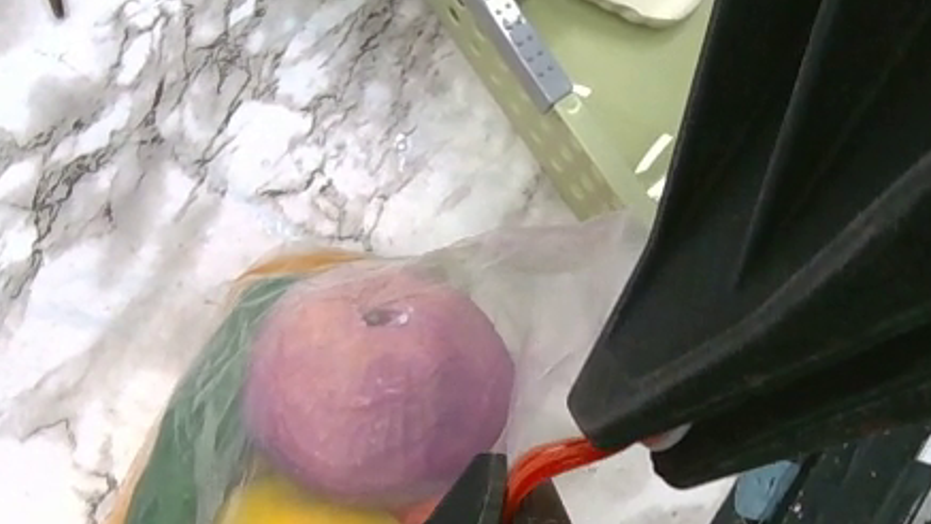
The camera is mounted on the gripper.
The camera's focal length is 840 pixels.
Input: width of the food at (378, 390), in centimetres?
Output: 6.8 centimetres
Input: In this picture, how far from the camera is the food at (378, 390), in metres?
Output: 0.208 metres
